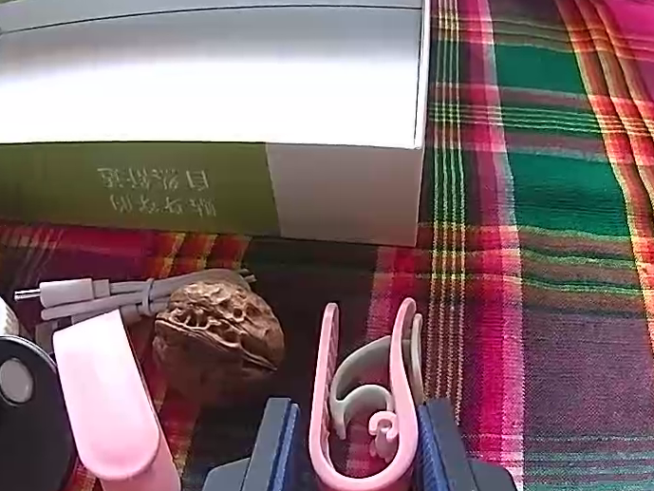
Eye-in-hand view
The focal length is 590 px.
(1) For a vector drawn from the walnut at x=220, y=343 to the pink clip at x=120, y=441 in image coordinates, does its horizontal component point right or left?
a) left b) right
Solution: a) left
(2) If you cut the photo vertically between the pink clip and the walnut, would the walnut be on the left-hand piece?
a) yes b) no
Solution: b) no
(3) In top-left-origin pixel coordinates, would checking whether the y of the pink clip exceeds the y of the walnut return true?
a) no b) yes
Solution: b) yes
